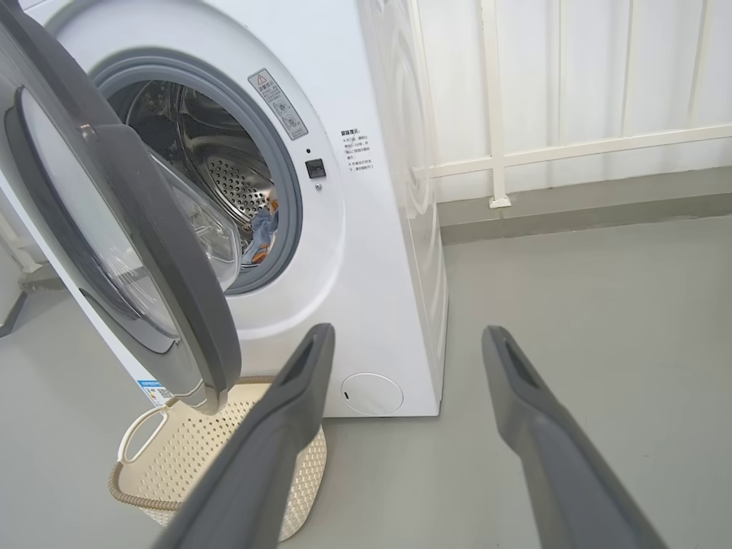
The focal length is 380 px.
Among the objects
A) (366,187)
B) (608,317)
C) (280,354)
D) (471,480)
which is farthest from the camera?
(608,317)

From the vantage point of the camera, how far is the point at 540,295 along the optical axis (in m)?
0.88

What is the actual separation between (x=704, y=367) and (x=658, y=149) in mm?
840

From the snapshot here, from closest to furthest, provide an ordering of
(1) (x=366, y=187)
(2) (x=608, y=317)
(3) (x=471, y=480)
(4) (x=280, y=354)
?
1. (1) (x=366, y=187)
2. (3) (x=471, y=480)
3. (4) (x=280, y=354)
4. (2) (x=608, y=317)

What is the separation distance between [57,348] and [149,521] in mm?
875

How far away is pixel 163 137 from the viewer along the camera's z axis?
704 mm

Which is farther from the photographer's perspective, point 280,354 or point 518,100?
point 518,100

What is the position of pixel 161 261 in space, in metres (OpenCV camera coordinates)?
(-0.139, -0.009, 0.265)

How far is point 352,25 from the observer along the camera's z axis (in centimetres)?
36.1

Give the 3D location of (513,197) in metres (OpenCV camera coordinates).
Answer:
(0.504, -0.264, 1.236)

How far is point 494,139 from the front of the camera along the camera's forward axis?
107.3cm

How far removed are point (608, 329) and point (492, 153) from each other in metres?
0.62

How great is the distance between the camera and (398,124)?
486 millimetres

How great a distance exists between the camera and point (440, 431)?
614 mm

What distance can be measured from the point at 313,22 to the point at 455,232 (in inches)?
34.96

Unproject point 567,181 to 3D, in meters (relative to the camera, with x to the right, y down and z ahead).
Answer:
(0.679, -0.315, 1.200)

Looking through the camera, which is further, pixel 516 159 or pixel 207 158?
pixel 516 159

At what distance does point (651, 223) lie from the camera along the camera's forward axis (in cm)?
105.9

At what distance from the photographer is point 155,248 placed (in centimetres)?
26.2

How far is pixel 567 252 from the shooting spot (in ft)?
3.36

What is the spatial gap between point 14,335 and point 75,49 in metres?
1.39

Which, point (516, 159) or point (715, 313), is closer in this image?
point (715, 313)

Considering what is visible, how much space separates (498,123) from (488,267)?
0.42 metres
